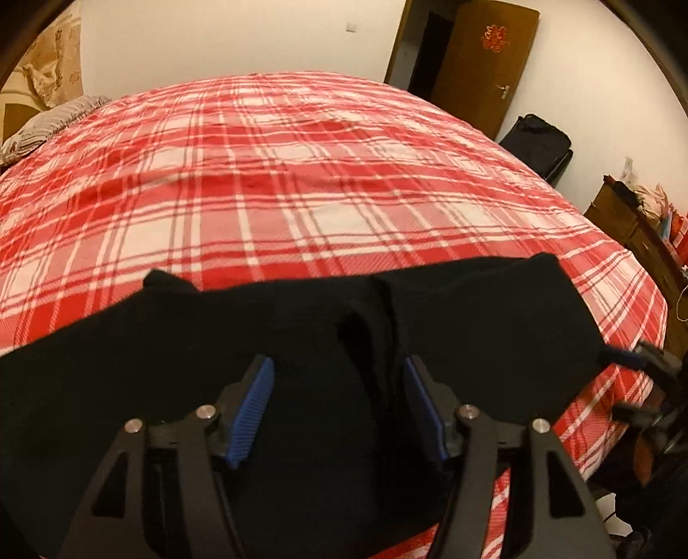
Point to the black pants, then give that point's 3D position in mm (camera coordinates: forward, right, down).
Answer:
(300,344), at (123, -17, 24)

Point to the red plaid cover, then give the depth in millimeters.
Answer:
[300, 171], 267 millimeters

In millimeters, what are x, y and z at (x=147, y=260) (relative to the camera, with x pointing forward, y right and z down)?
(151, -134, -23)

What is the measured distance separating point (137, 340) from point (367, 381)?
4.61 inches

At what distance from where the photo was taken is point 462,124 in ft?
2.386

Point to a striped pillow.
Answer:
(47, 125)

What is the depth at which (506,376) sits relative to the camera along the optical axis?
0.133 meters

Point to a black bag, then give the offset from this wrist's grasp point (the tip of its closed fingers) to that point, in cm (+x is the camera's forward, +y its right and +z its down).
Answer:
(537, 137), offset (129.2, 169.5, -134.3)

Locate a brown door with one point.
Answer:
(486, 64)

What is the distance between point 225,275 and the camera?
0.517 ft

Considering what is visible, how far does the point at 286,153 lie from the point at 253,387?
0.296 metres

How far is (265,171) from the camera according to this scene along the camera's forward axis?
0.253 meters

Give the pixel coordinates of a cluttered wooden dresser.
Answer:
[636, 224]

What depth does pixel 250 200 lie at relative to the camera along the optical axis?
0.214 metres

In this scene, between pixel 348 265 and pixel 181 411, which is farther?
pixel 348 265

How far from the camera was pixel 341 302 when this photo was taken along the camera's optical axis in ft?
0.463

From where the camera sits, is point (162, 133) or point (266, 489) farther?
point (162, 133)

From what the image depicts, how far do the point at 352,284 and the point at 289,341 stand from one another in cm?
5.1

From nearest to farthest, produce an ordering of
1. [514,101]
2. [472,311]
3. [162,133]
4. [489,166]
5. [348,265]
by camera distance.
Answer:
[472,311] < [348,265] < [162,133] < [489,166] < [514,101]

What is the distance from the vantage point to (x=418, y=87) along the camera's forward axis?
3.072 metres

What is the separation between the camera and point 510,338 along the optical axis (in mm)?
149

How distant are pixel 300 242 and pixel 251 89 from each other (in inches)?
27.84

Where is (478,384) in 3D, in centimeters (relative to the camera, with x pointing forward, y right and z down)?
(12.9, 8.2, 5.3)
